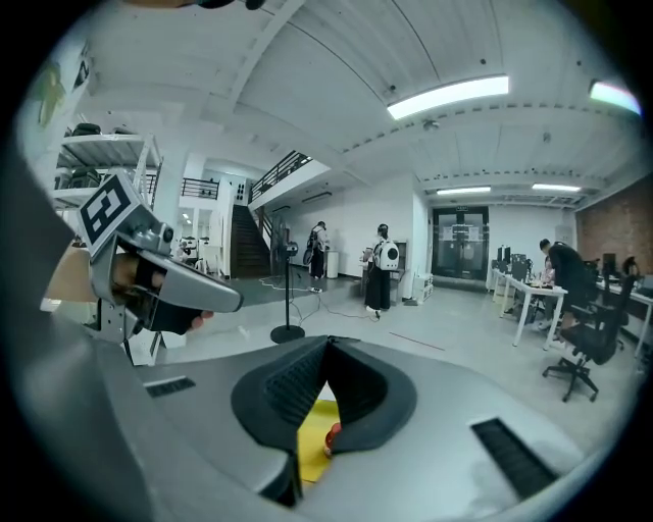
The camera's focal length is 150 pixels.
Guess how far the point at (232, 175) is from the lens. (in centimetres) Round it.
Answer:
753 cm
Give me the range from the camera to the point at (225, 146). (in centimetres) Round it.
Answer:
557 cm
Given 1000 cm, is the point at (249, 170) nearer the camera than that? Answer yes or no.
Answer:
Yes
